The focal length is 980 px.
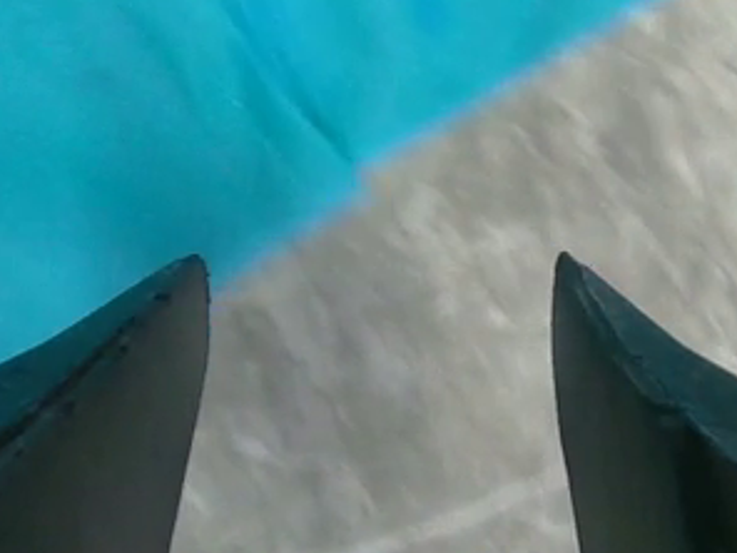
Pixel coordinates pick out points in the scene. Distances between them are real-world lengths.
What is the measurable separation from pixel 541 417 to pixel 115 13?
0.495ft

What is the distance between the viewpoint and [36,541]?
0.088 metres

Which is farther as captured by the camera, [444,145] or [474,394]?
[474,394]

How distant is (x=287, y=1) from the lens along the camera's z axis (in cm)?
18.0

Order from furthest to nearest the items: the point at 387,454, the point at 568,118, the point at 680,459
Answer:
the point at 387,454
the point at 568,118
the point at 680,459

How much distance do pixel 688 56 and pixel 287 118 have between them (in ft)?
0.347

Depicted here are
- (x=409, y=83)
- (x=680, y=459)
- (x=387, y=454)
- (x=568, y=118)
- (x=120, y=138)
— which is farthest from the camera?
(x=387, y=454)

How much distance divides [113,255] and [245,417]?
2.27 inches

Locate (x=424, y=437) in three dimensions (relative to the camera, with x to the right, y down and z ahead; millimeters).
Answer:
(14, 39, 245)

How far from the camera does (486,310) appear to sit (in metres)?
0.236

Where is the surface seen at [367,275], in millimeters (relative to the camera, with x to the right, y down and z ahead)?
(0, -1, 220)

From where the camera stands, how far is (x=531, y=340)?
0.246 metres

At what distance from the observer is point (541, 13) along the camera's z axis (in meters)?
0.203

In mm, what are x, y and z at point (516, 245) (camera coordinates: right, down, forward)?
(35, -8, 232)

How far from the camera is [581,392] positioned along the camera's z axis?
0.125 metres

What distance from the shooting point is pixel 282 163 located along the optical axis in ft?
0.607

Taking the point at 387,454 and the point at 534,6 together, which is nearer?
the point at 534,6

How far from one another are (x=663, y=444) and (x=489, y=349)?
6.23 inches

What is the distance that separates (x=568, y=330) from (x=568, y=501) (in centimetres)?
15.3

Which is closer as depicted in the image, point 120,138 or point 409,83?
point 120,138

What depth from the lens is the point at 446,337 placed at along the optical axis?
23.6 centimetres

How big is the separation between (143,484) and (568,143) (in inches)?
5.51

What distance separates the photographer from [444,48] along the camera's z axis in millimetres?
197
